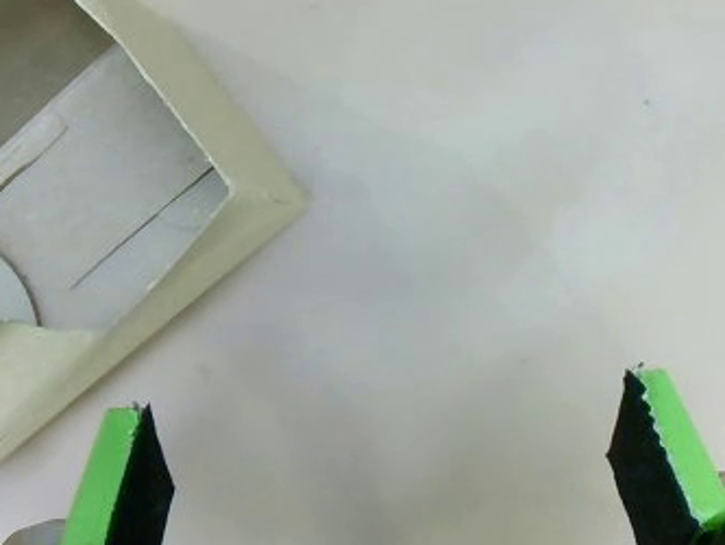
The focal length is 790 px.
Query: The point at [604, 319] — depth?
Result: Around 23.1 cm.
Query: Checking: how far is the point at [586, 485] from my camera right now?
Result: Looks like 23.3 cm.
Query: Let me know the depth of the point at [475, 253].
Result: The depth is 23.6 cm.
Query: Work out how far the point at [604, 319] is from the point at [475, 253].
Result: Close to 4.4 cm.
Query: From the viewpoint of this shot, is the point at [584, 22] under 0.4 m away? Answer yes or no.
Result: yes
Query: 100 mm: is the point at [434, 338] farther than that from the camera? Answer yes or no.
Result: yes
